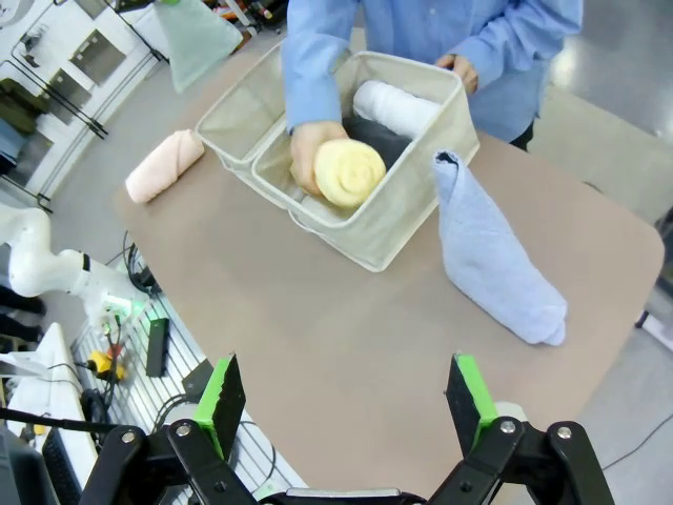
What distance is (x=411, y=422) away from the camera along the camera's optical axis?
1.511ft

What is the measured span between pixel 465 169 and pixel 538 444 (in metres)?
0.324

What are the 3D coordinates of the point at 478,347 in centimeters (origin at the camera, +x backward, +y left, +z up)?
(-46.5, -18.3, -11.3)

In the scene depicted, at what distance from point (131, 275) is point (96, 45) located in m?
3.661

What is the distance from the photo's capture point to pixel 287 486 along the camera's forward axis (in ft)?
2.068

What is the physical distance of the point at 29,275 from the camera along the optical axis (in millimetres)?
688

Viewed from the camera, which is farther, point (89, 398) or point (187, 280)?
point (89, 398)

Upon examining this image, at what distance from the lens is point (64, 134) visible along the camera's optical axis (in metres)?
3.314

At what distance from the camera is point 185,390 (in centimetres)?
78.3

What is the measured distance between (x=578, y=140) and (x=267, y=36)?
249.6 cm

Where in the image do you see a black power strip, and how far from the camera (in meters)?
(158, 342), 0.874 meters

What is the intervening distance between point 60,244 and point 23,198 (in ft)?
3.156

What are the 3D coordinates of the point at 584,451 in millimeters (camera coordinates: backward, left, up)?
(-79, -67, -52)

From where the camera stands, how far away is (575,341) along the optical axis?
414mm

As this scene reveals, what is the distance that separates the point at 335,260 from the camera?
60.2 centimetres

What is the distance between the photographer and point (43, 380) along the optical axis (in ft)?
2.944

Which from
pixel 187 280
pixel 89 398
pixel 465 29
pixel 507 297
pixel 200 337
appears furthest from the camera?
pixel 89 398

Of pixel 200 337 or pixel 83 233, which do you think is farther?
pixel 83 233
